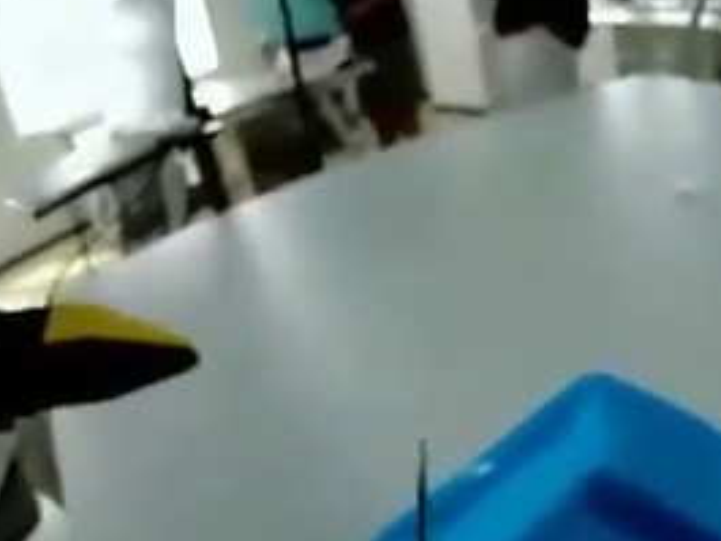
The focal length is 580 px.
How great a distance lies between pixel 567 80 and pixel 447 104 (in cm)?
232.8

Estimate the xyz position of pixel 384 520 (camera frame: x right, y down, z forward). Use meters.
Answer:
(0.010, 0.114, 0.247)

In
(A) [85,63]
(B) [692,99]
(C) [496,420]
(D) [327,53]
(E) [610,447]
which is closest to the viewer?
(E) [610,447]

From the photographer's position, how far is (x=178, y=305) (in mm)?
517

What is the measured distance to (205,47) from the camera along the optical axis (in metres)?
3.85

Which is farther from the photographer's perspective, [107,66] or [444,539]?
[107,66]

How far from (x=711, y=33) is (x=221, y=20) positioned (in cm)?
314.7

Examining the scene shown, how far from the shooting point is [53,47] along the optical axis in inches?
131.50

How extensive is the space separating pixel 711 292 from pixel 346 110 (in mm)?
2204

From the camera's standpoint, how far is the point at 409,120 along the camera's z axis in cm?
263.3

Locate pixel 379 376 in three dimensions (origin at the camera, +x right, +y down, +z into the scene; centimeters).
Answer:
(1.1, 6.5, 34.8)

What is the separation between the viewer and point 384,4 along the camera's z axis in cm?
228.7

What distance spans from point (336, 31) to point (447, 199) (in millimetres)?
1506

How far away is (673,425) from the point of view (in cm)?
18.9

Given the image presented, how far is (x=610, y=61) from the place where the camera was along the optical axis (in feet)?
8.99

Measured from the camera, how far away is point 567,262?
0.42 meters

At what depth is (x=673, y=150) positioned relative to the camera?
0.61 metres

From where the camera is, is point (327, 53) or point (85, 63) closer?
point (327, 53)

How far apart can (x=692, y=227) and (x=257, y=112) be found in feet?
5.97

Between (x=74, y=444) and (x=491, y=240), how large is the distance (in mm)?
367

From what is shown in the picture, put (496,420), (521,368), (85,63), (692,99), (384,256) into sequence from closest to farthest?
(496,420), (521,368), (384,256), (692,99), (85,63)

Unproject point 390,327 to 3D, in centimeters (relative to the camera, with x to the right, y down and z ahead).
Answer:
(2.0, 3.9, 39.6)

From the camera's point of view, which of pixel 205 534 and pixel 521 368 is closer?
pixel 205 534
